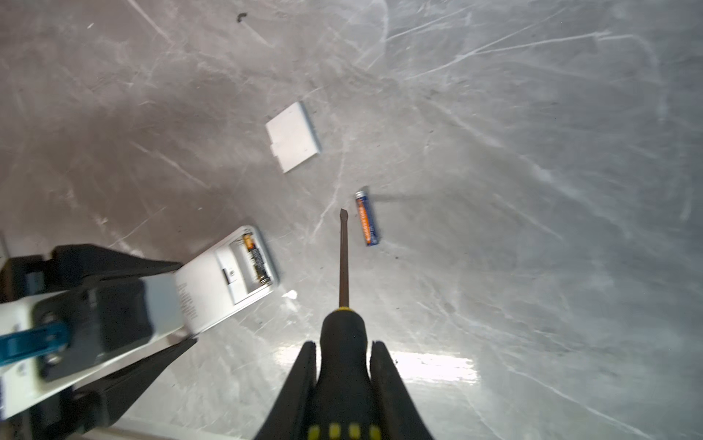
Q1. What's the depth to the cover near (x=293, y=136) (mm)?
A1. 225 millimeters.

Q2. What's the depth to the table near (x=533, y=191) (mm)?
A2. 177 millimeters.

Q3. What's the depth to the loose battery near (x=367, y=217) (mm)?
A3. 199 millimeters.

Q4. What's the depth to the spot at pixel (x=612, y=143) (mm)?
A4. 167 millimeters.

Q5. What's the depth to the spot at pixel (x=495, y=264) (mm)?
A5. 180 millimeters.

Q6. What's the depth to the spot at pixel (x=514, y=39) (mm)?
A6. 188 millimeters.

